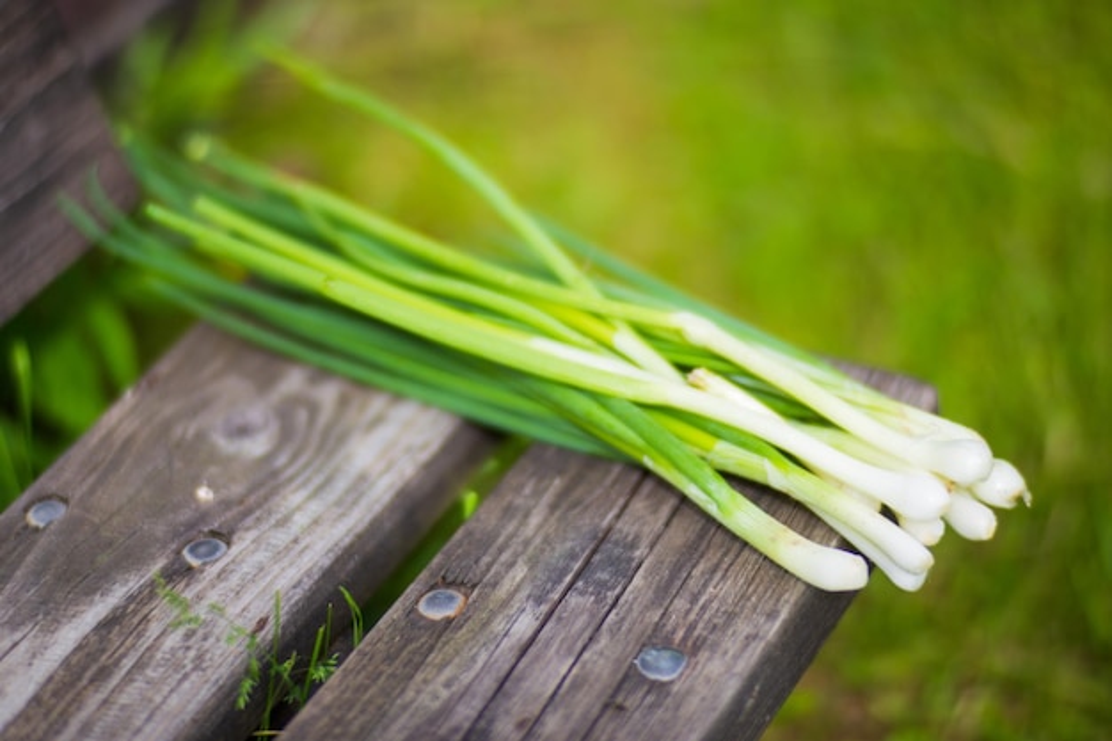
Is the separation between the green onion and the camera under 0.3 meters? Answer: No.
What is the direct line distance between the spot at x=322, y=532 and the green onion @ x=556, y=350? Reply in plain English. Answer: Estimated: 0.10 meters.
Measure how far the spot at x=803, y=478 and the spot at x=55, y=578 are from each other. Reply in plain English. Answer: Close to 0.25 meters.
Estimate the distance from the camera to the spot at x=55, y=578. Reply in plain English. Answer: 0.59 meters from the camera.
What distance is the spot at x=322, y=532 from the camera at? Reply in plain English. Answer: Around 0.61 meters.
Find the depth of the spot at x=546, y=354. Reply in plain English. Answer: The camera is 0.60 meters from the spot at x=546, y=354.
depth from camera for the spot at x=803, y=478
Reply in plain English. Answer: The camera is 0.58 meters from the spot at x=803, y=478.
